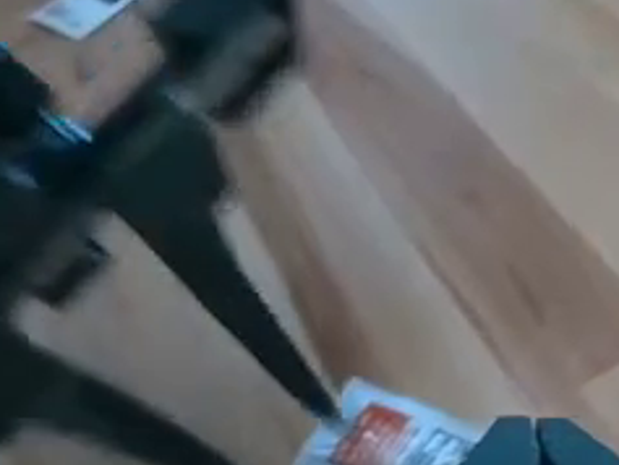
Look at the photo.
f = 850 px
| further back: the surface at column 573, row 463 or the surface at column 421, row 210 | The surface at column 421, row 210. |
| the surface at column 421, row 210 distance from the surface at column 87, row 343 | 121mm. |
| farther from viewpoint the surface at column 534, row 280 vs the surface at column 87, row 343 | The surface at column 87, row 343. |
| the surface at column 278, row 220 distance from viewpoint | 309mm. |
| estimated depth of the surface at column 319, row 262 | 287mm. |
